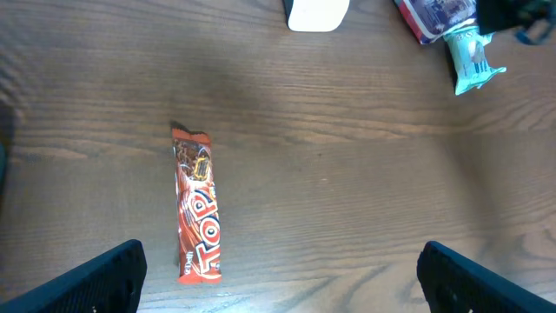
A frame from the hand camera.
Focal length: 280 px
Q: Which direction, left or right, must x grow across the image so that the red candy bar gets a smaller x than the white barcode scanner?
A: Right.
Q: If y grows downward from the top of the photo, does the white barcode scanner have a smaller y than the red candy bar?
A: Yes.
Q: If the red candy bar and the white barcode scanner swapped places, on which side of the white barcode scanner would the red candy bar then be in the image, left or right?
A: Right.
